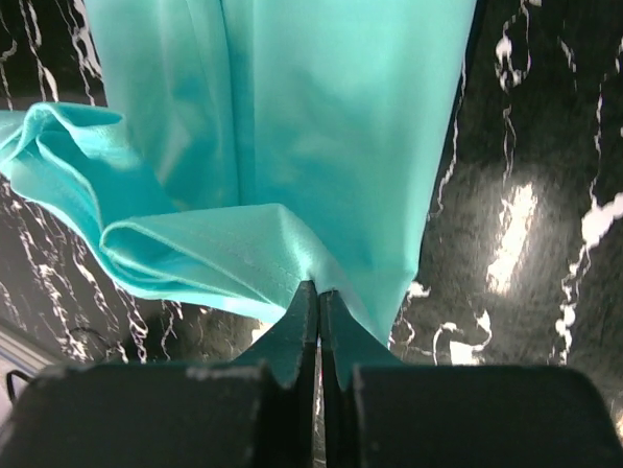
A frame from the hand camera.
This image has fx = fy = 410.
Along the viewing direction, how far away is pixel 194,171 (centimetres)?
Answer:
about 23.8 centimetres
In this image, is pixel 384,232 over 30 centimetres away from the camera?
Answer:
no
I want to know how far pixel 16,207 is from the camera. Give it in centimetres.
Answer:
about 42.9 centimetres
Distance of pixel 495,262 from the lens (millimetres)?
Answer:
about 205 millimetres
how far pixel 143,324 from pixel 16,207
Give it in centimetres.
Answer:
about 18.3 centimetres
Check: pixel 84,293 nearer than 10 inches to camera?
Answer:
no
